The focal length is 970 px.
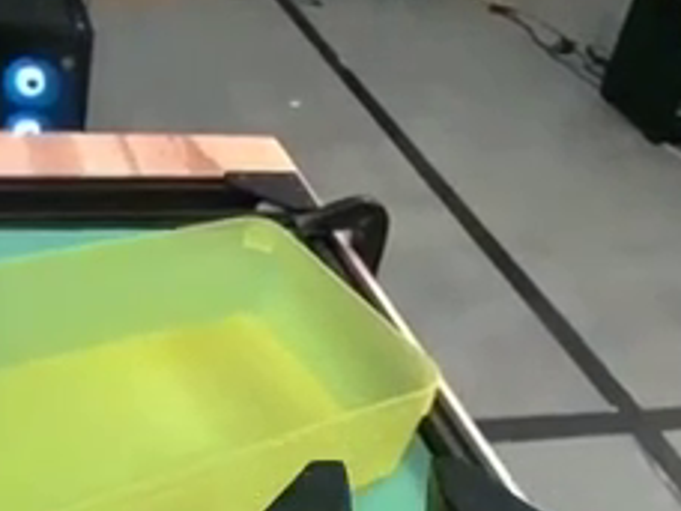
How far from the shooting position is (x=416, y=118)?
10.922 feet

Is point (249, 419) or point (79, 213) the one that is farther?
point (79, 213)

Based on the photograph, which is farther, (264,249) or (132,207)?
(132,207)

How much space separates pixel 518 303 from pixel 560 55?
2.085 m

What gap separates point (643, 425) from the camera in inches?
81.68

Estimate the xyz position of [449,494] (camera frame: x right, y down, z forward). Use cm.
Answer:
(1.1, 2.4, 9.7)

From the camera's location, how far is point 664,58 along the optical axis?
351.6 cm

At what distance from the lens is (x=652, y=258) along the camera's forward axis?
2.754m

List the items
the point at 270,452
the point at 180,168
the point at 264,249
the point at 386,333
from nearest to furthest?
the point at 270,452 < the point at 386,333 < the point at 264,249 < the point at 180,168

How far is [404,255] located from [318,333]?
6.343 feet

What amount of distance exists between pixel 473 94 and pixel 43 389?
10.565 feet

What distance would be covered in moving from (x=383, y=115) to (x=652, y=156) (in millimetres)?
950

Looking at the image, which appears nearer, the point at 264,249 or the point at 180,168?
the point at 264,249

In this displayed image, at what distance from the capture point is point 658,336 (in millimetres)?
2409

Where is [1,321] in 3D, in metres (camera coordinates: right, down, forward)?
(-0.187, 0.036, 0.532)

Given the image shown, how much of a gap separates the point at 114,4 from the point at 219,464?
11.701 feet

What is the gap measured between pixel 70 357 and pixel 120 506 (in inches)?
6.90

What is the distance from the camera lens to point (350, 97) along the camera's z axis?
11.101 ft

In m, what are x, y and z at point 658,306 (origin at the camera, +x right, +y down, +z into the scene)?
(0.816, 0.133, 2.527)

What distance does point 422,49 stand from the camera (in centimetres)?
392.4

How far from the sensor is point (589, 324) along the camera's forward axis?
239.1 centimetres

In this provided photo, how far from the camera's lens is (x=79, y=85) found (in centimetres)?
207.2

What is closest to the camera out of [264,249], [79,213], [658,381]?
[264,249]
